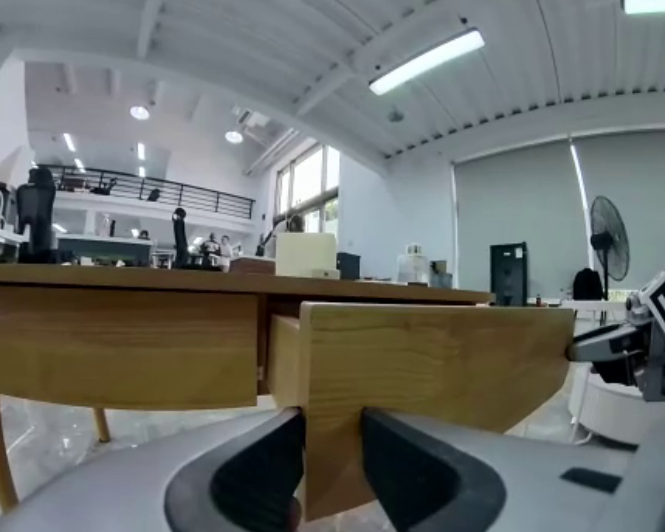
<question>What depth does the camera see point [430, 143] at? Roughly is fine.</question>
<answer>It's roughly 3.53 m from the lens.</answer>
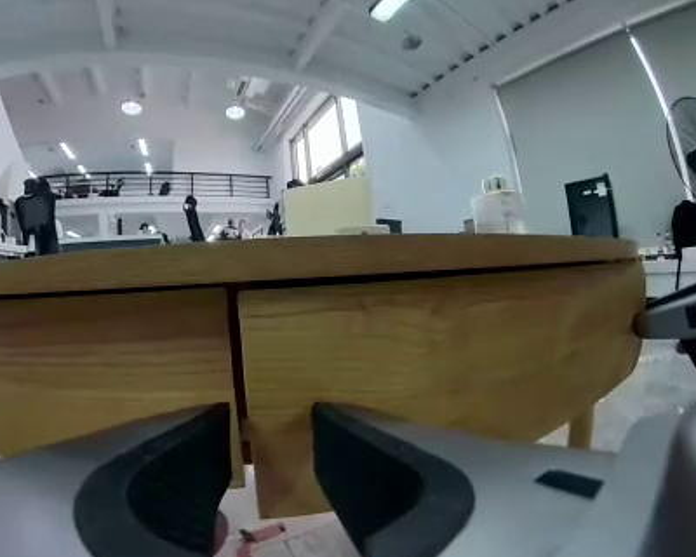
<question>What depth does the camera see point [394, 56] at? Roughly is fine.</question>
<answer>It's roughly 2.69 m from the lens.</answer>
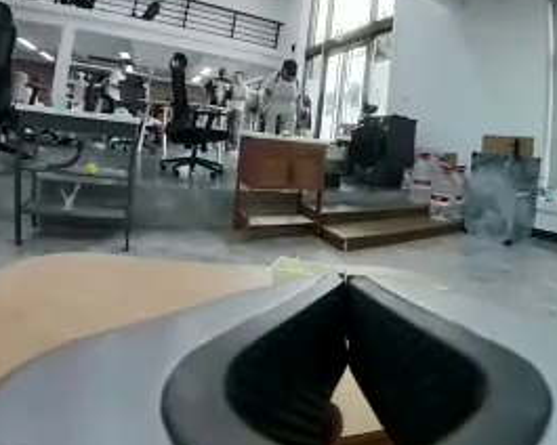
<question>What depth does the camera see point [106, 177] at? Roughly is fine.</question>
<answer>It's roughly 1.96 m from the lens.</answer>
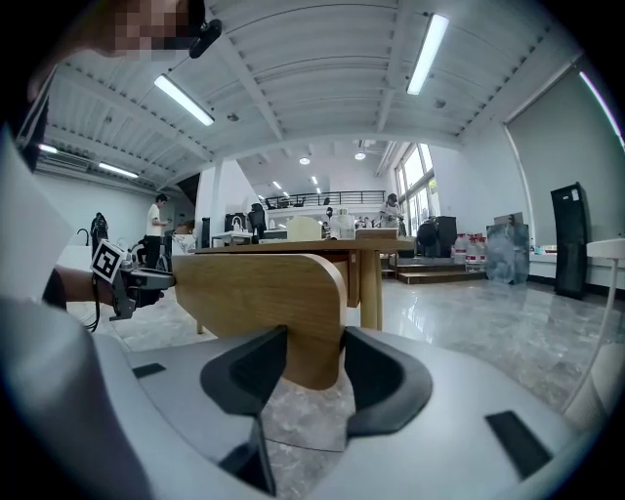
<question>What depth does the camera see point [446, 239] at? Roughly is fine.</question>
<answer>It's roughly 2.41 m from the lens.</answer>
